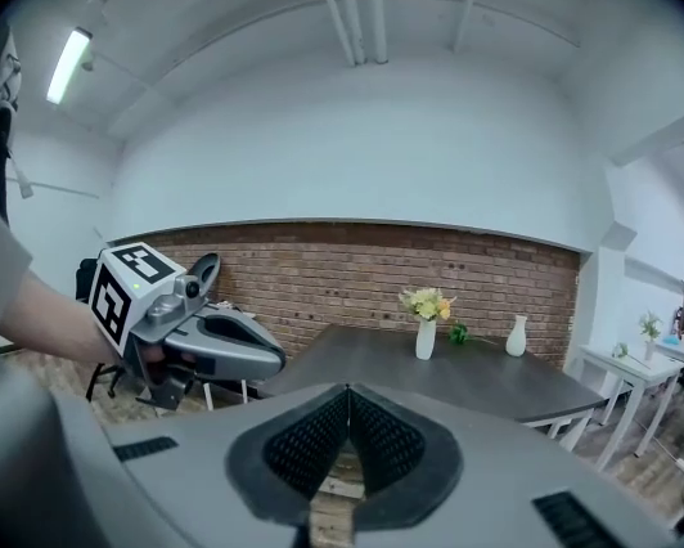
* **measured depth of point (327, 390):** 4 inches.
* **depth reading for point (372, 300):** 49 inches.
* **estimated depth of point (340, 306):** 50 inches.
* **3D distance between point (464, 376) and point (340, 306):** 33 inches.
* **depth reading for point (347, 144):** 44 inches.
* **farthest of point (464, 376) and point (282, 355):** Point (464, 376).
